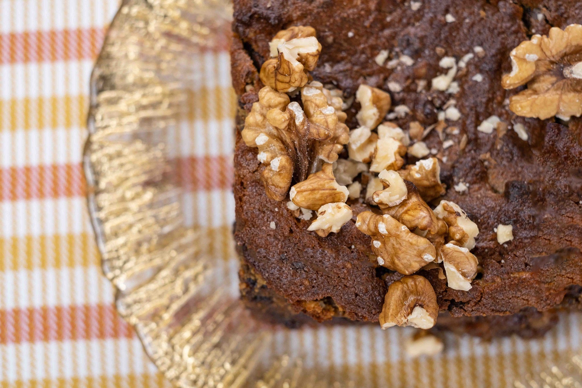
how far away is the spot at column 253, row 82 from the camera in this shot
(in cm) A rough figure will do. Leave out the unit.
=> 20
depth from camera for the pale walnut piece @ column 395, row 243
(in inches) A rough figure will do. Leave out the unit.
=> 7
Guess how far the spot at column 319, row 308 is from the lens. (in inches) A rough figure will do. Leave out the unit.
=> 8
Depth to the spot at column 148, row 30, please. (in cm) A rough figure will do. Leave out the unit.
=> 24
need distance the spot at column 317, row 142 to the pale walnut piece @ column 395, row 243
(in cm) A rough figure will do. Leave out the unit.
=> 3
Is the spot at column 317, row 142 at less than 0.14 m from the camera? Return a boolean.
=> False
